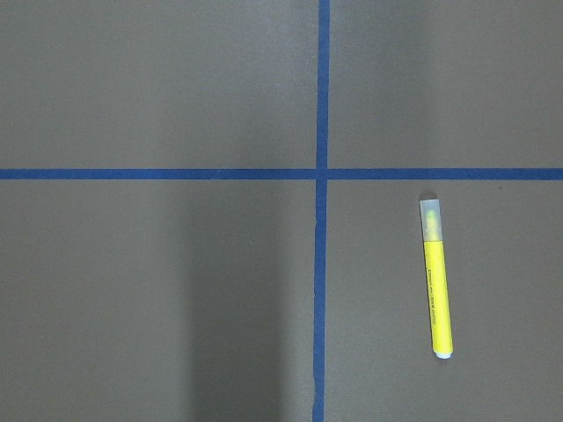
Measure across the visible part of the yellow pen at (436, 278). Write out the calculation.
Real span ≈ 13.4 cm
Endpoints: (429, 199), (443, 358)
Apparent span = √((443 - 429)² + (358 - 199)²) = 160 px
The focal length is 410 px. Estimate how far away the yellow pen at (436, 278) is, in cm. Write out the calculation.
Distance = focal length × real span / apparent span = 410 × 13.4 / 160 = 34.3 cm
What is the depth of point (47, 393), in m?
0.388
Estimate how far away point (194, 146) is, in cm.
37.9
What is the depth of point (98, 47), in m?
0.391
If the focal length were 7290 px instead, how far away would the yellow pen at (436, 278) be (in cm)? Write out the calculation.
Distance = focal length × real span / apparent span = 7290 × 13.4 / 160 = 610.5 cm
